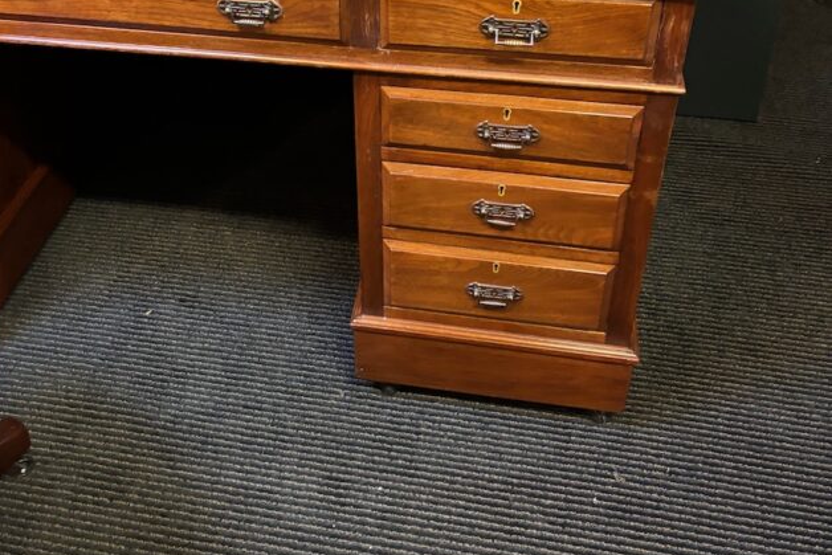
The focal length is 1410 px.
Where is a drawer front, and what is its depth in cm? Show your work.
Pixel: (522, 21)
Opposite edges: (382, 13), (657, 29)
Span in pixels = √((657 − 382)² + (29 − 13)²) = 275 px
Real span ≈ 37.6 cm
Depth = focal length × real span ÷ span in pixels = 1410 × 37.6 ÷ 275 = 192.8 cm
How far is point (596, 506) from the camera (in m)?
2.20
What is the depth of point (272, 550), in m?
2.14
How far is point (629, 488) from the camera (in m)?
2.22
